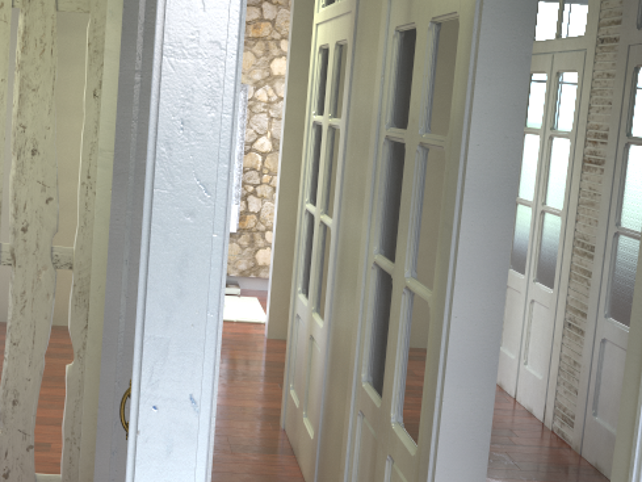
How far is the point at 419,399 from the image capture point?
6984 millimetres

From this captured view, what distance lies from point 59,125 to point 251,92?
99.9 inches

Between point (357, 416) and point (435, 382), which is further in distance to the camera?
point (357, 416)

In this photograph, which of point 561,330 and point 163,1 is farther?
point 561,330

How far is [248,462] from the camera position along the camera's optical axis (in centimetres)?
546

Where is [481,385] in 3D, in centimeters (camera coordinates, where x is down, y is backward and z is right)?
(38, -310, 41)

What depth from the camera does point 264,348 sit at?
798 centimetres

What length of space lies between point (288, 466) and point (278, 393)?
1352 mm

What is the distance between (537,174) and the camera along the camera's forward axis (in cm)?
710

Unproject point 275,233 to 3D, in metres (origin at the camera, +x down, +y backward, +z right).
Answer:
(-0.06, -8.25, -0.33)

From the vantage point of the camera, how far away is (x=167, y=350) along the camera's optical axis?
1751 mm

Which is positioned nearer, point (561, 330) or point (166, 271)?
point (166, 271)

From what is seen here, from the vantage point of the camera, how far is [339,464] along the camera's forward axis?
4470 mm

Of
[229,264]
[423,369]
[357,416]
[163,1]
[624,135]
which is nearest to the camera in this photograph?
[163,1]

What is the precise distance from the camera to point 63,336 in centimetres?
775

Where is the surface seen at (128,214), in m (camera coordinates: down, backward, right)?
(-0.07, -2.90, -0.49)

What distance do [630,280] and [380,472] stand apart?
94.7 inches

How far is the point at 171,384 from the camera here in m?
1.76

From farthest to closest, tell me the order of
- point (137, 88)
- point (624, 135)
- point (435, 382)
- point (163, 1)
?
1. point (624, 135)
2. point (435, 382)
3. point (137, 88)
4. point (163, 1)

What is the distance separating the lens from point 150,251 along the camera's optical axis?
1.73 metres

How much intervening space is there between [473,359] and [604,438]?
3.04 meters

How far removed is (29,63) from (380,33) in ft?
4.46

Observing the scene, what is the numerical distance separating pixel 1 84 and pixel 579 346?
3391mm
